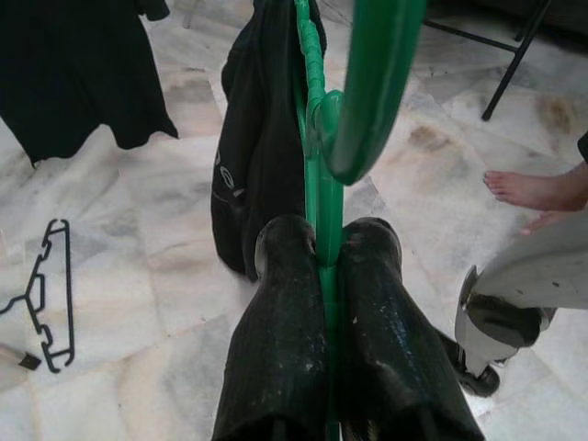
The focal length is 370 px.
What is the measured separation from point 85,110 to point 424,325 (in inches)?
37.57

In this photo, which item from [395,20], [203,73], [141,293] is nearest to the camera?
[395,20]

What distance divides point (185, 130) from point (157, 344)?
0.594 meters

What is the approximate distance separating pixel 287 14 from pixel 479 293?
375mm

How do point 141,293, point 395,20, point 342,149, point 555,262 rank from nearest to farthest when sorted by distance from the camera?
point 395,20
point 342,149
point 555,262
point 141,293

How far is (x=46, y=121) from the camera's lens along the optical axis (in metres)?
0.815

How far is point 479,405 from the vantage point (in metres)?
0.706

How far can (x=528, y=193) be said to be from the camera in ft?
3.001

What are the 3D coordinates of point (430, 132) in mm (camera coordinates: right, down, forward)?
(394, -259, 1054)

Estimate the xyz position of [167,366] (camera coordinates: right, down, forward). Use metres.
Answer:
(-0.259, 0.295, 0.757)

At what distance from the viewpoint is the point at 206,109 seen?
1.095m

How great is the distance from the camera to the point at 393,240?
0.276 feet

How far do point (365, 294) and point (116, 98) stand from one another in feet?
2.793

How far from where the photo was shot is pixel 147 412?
71.4cm

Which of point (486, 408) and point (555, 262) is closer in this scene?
point (555, 262)

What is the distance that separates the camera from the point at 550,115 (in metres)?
1.095

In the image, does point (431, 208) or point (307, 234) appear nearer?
point (307, 234)

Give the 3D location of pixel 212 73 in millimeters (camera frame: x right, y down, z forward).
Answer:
(-257, -475, 1169)

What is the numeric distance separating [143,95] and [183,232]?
326mm

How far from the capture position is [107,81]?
72.8 centimetres

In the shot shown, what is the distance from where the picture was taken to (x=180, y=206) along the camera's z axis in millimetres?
940

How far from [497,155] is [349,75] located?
3.655ft

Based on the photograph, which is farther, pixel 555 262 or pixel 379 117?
pixel 555 262
